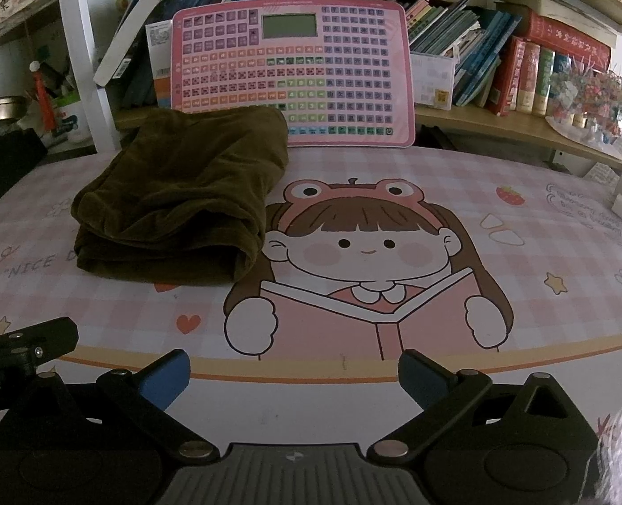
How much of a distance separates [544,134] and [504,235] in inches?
12.13

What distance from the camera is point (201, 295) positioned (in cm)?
22.1

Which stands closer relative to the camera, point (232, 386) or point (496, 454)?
point (496, 454)

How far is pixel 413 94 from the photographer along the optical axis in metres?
0.419

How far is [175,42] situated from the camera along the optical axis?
0.348 m

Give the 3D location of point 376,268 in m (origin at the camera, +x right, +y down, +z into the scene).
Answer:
(0.048, 0.012, 0.242)

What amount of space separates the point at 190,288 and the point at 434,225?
0.689 feet

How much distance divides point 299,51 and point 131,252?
0.316 m

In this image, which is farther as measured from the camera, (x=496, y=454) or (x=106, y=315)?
(x=106, y=315)

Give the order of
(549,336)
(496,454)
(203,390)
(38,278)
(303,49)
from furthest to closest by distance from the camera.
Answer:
(303,49), (38,278), (549,336), (203,390), (496,454)

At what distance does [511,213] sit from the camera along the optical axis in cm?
30.5

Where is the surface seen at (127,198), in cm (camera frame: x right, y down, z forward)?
(-14.0, -4.4, 22.5)

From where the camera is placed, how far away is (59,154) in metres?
0.480

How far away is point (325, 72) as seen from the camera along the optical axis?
37.3 cm

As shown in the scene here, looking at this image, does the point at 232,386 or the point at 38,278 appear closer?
the point at 232,386

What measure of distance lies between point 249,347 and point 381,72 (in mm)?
366

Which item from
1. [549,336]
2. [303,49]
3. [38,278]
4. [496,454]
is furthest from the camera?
[303,49]

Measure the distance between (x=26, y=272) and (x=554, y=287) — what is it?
487 mm

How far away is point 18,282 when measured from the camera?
0.227m

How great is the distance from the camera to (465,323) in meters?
0.203

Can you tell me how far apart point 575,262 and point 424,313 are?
192 millimetres

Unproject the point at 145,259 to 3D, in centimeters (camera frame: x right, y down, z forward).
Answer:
(-12.4, 0.4, 22.9)

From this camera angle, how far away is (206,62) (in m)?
0.361
